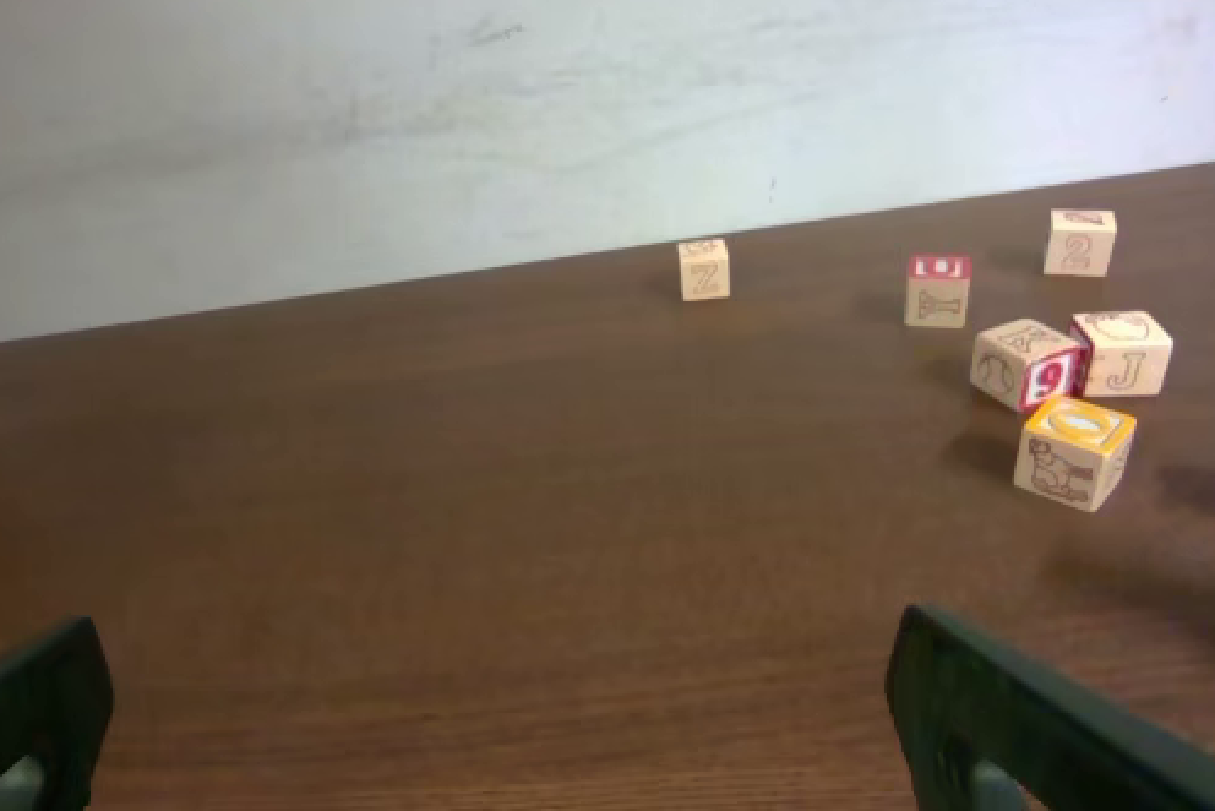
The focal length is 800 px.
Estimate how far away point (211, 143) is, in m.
0.59
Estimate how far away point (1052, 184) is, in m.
0.59
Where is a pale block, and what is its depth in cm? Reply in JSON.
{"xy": [1076, 439], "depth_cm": 30.7}
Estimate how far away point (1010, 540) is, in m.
0.30
